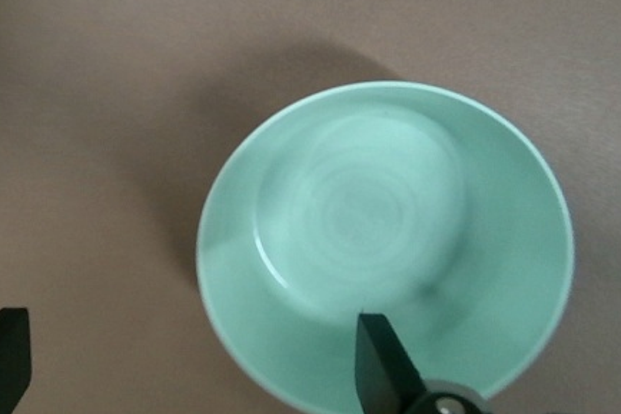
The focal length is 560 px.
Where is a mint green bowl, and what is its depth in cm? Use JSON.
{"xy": [394, 199], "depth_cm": 22.3}
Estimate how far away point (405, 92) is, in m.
0.19
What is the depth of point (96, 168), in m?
0.23
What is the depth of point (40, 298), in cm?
24.9
